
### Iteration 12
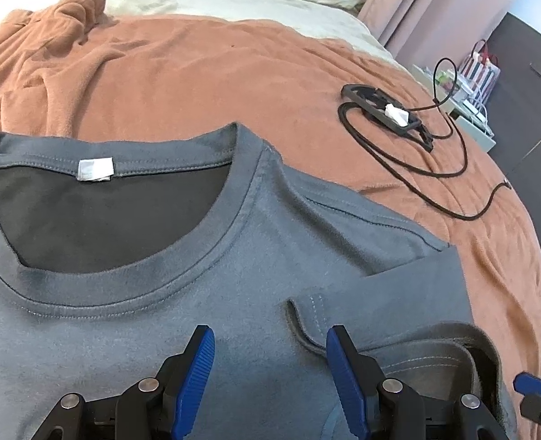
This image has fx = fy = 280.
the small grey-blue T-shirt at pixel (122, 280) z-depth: 124 millimeters

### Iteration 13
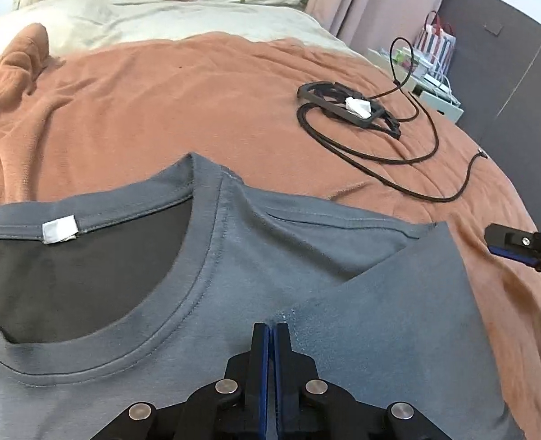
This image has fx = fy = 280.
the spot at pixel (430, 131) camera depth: 359 millimeters
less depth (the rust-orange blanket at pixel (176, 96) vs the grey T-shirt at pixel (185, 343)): The grey T-shirt
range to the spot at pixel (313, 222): 188 millimeters

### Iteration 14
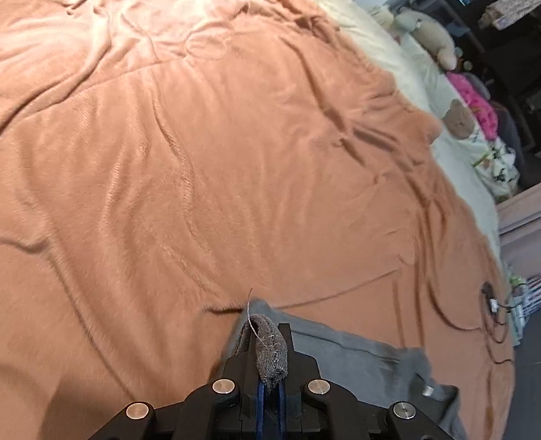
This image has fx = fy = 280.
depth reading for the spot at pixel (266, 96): 332 millimeters
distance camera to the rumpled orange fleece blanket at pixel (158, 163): 207 millimeters
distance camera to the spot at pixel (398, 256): 359 millimeters

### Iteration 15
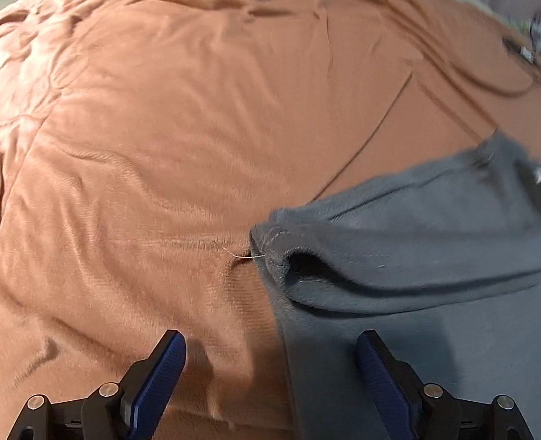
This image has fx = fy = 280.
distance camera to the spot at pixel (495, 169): 178 millimeters
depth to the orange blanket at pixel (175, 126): 194 millimeters
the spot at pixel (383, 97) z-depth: 220 millimeters
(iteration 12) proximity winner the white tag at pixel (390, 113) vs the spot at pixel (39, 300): The spot at pixel (39, 300)

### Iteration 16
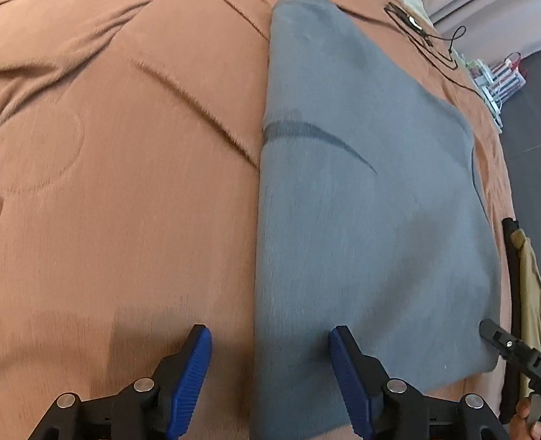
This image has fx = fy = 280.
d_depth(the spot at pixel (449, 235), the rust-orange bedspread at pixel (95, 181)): 97 millimeters
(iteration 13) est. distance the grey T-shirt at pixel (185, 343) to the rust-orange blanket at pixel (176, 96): 212 millimeters
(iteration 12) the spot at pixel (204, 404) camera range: 108 millimeters
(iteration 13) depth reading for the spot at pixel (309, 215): 190 millimeters
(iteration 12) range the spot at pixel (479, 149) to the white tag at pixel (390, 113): 275 millimeters
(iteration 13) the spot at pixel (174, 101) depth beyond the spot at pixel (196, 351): 96 millimeters
